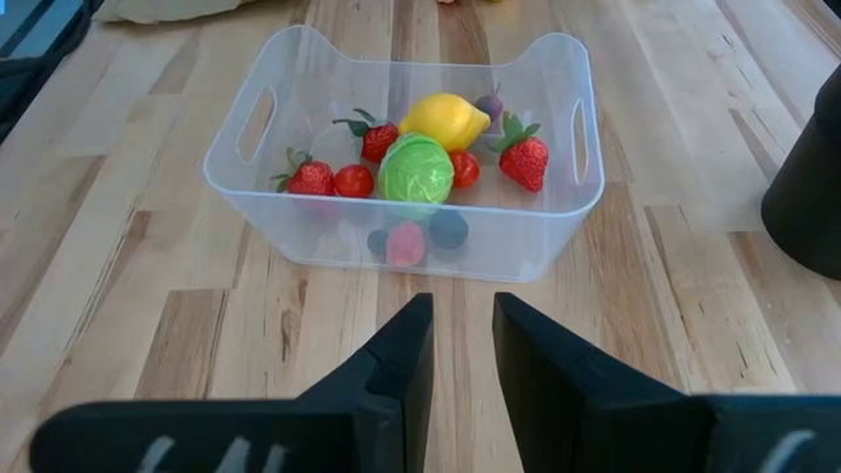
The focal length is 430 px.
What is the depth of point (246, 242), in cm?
28.4
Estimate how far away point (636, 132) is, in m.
0.33
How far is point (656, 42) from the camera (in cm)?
38.3
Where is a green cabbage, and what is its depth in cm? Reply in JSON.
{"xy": [414, 171], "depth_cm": 25.2}
